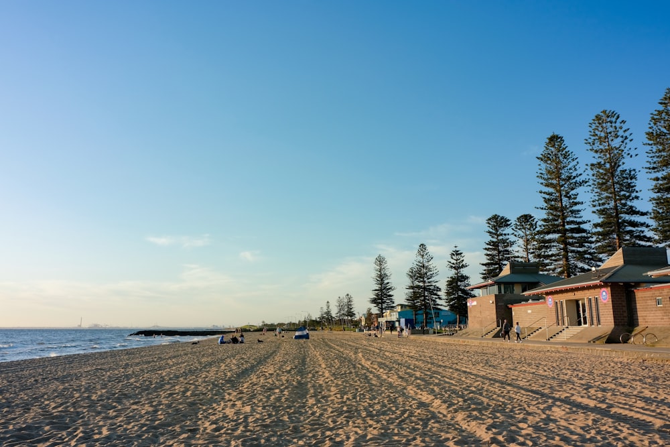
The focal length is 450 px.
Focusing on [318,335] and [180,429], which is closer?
[180,429]

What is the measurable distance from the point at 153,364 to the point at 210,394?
935cm

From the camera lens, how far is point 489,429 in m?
6.22

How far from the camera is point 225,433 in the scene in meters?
6.48

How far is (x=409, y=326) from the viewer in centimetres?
4984

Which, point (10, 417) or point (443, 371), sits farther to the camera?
point (443, 371)

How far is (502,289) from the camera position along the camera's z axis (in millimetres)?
36031

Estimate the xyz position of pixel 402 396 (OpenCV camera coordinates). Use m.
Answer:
(1.35, 3.48, 8.96)

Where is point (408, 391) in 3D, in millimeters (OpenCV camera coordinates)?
(1574, 3593, 9555)

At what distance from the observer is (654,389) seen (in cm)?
886

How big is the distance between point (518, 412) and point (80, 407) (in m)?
8.11

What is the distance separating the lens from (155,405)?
8.78 m

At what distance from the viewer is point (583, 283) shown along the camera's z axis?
23.6m

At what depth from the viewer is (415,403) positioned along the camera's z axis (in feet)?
27.0

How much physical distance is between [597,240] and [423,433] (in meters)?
42.9

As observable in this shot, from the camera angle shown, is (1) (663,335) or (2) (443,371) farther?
(1) (663,335)

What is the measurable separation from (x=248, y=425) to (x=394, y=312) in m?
71.6

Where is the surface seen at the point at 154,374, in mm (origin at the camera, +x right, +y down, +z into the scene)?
(-5767, 4814, 14227)

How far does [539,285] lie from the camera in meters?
36.6

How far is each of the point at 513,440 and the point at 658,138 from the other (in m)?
39.2

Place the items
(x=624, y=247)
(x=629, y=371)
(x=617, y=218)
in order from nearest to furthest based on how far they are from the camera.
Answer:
(x=629, y=371) → (x=624, y=247) → (x=617, y=218)

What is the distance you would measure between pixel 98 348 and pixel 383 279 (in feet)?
156

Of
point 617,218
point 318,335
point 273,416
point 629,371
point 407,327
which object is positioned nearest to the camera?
point 273,416
